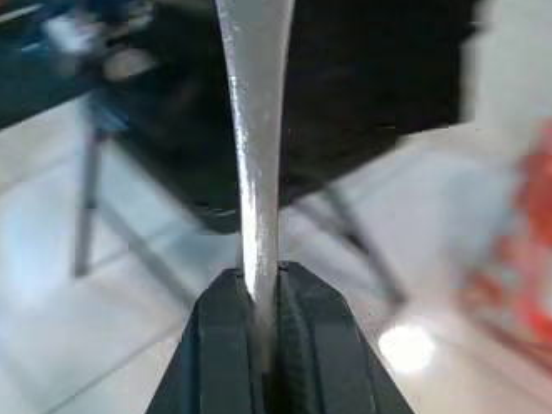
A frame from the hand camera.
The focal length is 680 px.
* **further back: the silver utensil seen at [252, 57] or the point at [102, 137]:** the point at [102, 137]
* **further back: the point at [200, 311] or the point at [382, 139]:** the point at [382, 139]
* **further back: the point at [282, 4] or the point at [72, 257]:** the point at [72, 257]
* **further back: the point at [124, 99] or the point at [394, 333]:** the point at [394, 333]
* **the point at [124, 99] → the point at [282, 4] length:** 846mm
